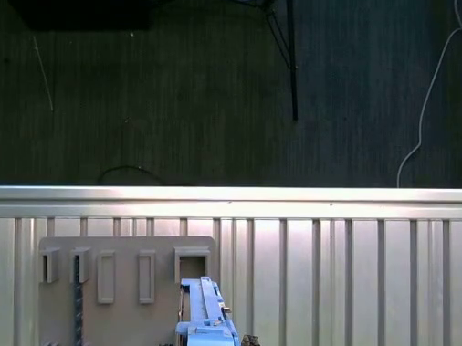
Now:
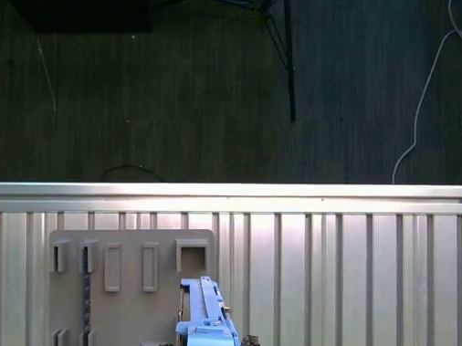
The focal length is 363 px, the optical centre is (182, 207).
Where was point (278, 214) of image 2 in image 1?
[284, 220]
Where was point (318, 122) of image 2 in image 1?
[320, 122]
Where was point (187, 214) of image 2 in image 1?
[186, 219]
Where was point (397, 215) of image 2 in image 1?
[411, 221]
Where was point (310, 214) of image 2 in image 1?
[318, 220]
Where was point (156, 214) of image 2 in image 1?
[153, 219]
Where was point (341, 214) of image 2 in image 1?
[351, 220]
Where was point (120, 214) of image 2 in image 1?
[114, 219]
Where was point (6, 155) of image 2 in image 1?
[2, 156]
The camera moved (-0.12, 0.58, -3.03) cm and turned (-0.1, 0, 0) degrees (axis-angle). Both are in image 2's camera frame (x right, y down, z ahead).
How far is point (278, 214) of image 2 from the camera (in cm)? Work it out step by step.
Same point in image 1: (284, 220)
Lens distortion: small
Corrected for the turn = (284, 220) rotated by (0.1, 0, 0) degrees = (284, 219)
Parallax in x = 284 - 278 = 6 px, too small to triangulate
Estimated depth: about 46.6 cm
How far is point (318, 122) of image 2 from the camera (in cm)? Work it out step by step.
Same point in image 1: (320, 122)
Lens distortion: small
Corrected for the turn = (320, 122) rotated by (0.1, 0, 0) degrees = (320, 121)
Parallax in x = 320 - 318 = 2 px, too small to triangulate
Estimated depth: about 132.0 cm
